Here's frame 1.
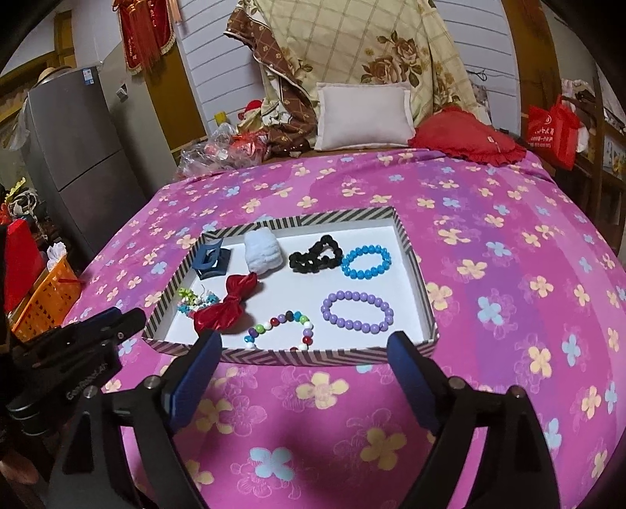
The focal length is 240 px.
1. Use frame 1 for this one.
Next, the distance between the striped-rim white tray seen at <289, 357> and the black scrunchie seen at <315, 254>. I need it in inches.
6.4
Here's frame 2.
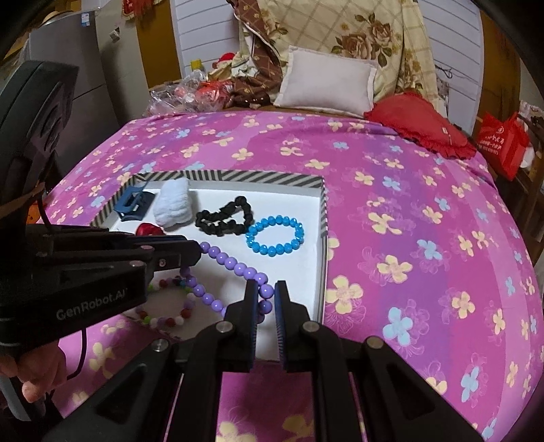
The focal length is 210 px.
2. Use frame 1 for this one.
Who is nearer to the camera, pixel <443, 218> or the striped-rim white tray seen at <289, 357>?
striped-rim white tray seen at <289, 357>
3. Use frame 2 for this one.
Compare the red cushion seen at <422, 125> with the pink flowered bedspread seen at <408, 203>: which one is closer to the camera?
pink flowered bedspread
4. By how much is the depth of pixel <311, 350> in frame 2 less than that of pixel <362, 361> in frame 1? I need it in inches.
5.1
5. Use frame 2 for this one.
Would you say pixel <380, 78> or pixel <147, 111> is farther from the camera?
pixel <147, 111>
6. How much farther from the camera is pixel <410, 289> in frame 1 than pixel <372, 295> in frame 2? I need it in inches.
2.8
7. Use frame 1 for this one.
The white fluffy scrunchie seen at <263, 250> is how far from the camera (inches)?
12.3
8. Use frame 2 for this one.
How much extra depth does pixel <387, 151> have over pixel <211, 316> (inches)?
8.2
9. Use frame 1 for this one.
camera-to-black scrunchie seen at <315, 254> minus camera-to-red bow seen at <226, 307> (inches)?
2.4
